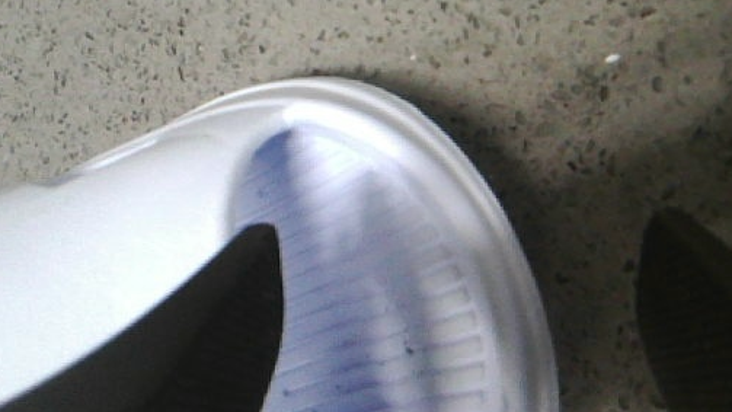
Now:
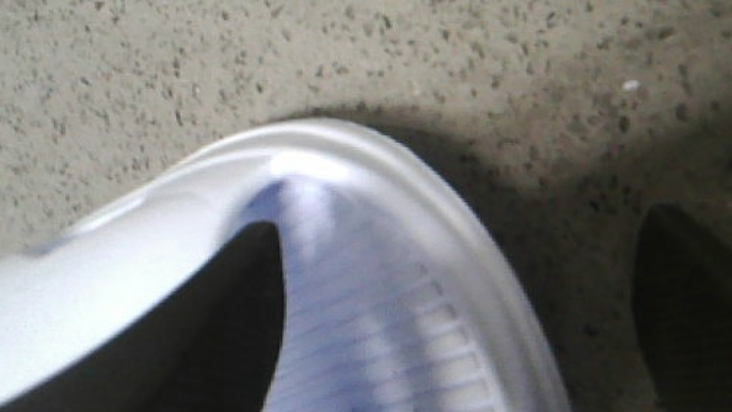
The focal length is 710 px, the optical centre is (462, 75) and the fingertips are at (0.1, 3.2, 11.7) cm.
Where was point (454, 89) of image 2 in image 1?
[449, 56]
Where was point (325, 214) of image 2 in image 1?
[331, 161]
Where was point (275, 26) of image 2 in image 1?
out of view
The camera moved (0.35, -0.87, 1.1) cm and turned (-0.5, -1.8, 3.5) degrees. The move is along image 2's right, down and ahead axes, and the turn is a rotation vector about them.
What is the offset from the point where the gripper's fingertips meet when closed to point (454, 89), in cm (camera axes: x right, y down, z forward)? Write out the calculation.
In image 1: (449, 56)
Lens distortion: small
With the camera's turn undone = (449, 56) rotated by (0.5, 1.8, -3.5) degrees = (470, 50)
Shift in y = 50 - 89 = -39 px
Pixels from centre = 50 - 75 = -25 px
Depth = (focal length * move down - pixels from centre * move ahead) / shift = (710 * (-0.87) - (-25) * 1.1) / (-39) = (-617.7 - (-27.5)) / (-39) = -590.2 / (-39) = 15.1 cm
Right of the camera = (x - centre x) * depth / focal length = (454 - 462) * 15.1 / 710 = -0.2 cm
Down from the camera = (y - centre y) * depth / focal length = (89 - 75) * 15.1 / 710 = 0.3 cm
From the fingertips = (right, down, depth) - fingertips = (-0.2, 0.3, 15.1) - (0.1, 3.2, 11.7) = (-0.3, -2.9, 3.4) cm
Between the fingers? no
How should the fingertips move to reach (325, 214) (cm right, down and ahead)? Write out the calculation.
In image 1: (331, 161)
Lens distortion: small
With the camera's turn undone = (331, 161) rotated by (0.5, 1.8, -3.5) degrees = (359, 161)
Shift in y = 161 - 214 = -53 px
Pixels from centre = 161 - 75 = 86 px
Depth = (focal length * move down - pixels from centre * move ahead) / shift = (710 * (-0.87) - 86 * 1.1) / (-53) = (-617.7 - 94.6) / (-53) = -712.3 / (-53) = 13.4 cm
Right of the camera = (x - centre x) * depth / focal length = (325 - 462) * 13.4 / 710 = -2.6 cm
Down from the camera = (y - centre y) * depth / focal length = (214 - 75) * 13.4 / 710 = 2.6 cm
From the fingertips = (right, down, depth) - fingertips = (-2.6, 2.6, 13.4) - (0.1, 3.2, 11.7) = (-2.7, -0.6, 1.7) cm
Between the fingers? no
